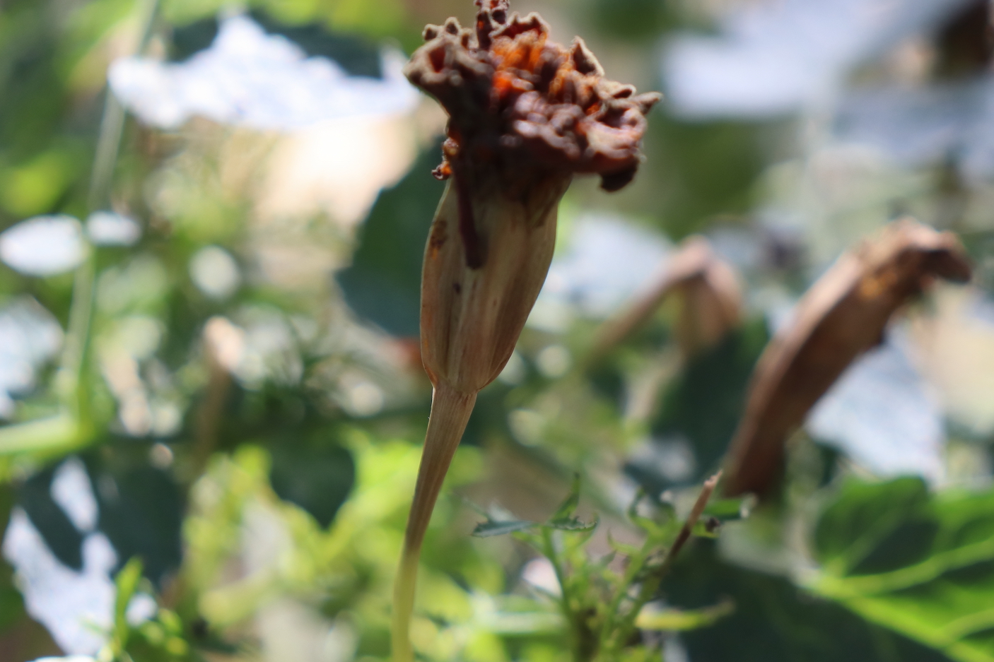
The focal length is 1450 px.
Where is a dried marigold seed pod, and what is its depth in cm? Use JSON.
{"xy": [494, 225], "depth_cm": 9.7}
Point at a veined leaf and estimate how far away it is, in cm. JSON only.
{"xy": [956, 633], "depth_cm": 13.5}
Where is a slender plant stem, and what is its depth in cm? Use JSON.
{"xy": [97, 202], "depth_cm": 13.4}
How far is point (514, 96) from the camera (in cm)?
9.7
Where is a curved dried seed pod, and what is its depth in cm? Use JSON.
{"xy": [832, 340], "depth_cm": 13.3}
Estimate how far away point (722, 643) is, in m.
0.132
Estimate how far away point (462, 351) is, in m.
0.100
